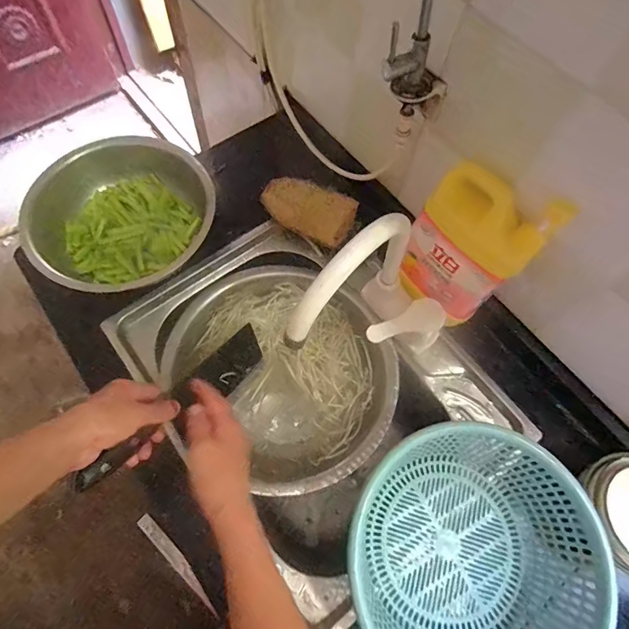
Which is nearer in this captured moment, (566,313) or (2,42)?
(566,313)

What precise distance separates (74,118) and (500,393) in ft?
6.18

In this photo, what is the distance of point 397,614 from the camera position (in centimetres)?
47.7

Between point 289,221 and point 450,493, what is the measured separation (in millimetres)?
456

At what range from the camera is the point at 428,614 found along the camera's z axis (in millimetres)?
488

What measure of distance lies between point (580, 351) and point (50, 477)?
0.63m

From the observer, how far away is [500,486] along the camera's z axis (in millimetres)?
533

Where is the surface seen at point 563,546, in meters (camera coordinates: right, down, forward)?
(0.286, 0.267, 0.477)

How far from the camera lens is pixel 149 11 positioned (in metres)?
1.65

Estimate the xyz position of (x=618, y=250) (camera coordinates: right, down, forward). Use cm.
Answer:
(33.9, -7.1, 46.3)

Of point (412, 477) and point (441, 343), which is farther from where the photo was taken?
point (441, 343)

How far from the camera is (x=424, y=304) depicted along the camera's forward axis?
0.55 m

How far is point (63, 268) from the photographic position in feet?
2.05

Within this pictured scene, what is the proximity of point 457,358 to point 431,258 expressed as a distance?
0.16m

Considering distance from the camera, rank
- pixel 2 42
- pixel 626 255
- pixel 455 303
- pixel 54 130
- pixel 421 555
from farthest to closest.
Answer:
pixel 54 130
pixel 2 42
pixel 455 303
pixel 421 555
pixel 626 255

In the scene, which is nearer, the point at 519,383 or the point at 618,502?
the point at 618,502

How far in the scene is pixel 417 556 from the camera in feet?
1.69

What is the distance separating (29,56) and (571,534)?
196.3 cm

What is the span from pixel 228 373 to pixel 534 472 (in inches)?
15.46

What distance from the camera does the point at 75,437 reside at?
355 millimetres

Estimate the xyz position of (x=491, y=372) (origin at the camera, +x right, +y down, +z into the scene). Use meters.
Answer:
(0.277, 0.091, 0.649)

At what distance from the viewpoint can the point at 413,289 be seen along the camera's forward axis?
23.58 inches

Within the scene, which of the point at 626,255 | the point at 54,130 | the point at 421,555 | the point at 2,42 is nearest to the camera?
the point at 626,255
